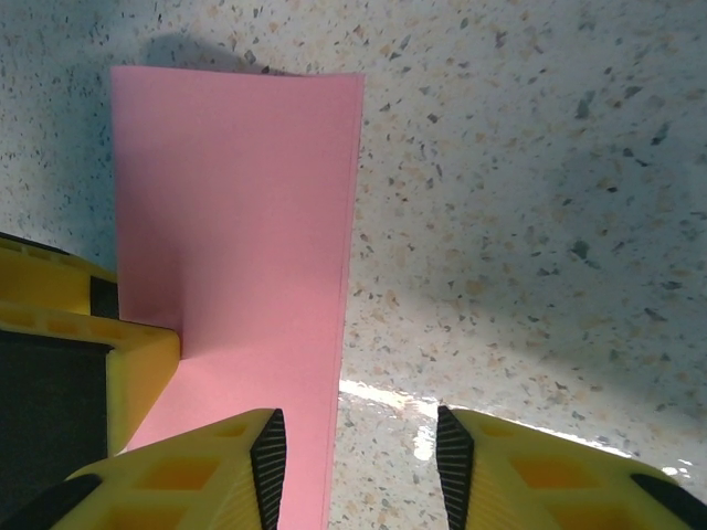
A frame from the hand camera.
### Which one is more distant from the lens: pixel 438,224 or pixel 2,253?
pixel 2,253

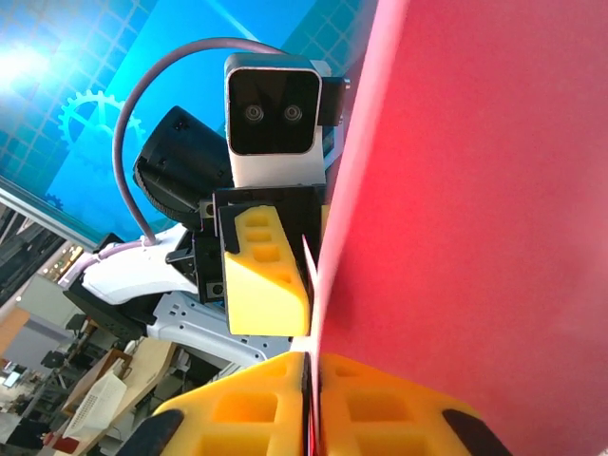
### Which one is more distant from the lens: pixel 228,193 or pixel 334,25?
pixel 334,25

